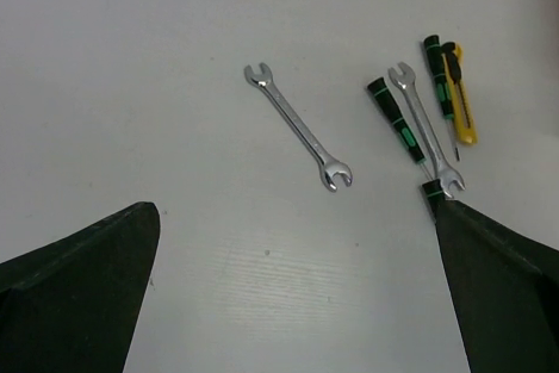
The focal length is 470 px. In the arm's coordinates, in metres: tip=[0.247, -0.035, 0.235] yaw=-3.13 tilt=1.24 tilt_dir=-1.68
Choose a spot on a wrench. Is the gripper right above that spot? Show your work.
Wrench: pixel (330, 167)
Going straight down, the gripper lands at: (205, 275)
Error right in the image ~ 0.107 m
Error up in the image ~ 0.101 m
Image right, in the arm's axes = (cos(yaw), sin(yaw)) = (cos(-3.13), sin(-3.13)) = (-1.000, -0.012)
Image up, in the arm's axes = (-sin(yaw), cos(yaw)) = (0.012, -1.000)
Move = error right * image right + error up * image up = 0.107 * (-1.000, -0.012) + 0.101 * (0.012, -1.000) = (-0.106, -0.102) m
New position = tip + move = (0.247, -0.035) + (-0.106, -0.102) = (0.141, -0.137) m
Distance to move = sqrt((-0.106)**2 + (-0.102)**2) = 0.147 m
Lined up (within 0.02 m)? 0.147 >= 0.02, so no
